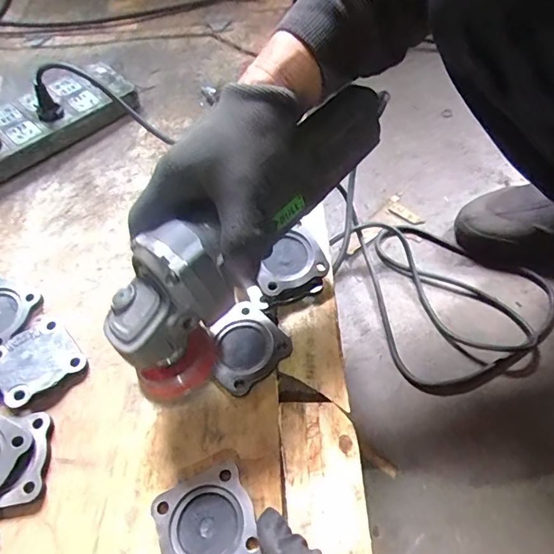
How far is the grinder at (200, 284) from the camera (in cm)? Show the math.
Edges: (104, 331), (380, 139)
Actual size ≈ 24.8 cm
Size in the image = √((380 - 104)² + (331 - 139)²) = 336 px
Focal length ≈ 460 px
Depth = focal length × actual size / size in the image = 460 × 24.8 / 336 = 34.0 cm
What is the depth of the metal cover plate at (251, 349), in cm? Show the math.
Edges: (214, 377), (276, 323)
Actual size ≈ 7.3 cm
Size in the image = √((276 - 214)² + (377 - 323)²) = 82 px
Depth = focal length × actual size / size in the image = 460 × 7.3 / 82 = 41.0 cm
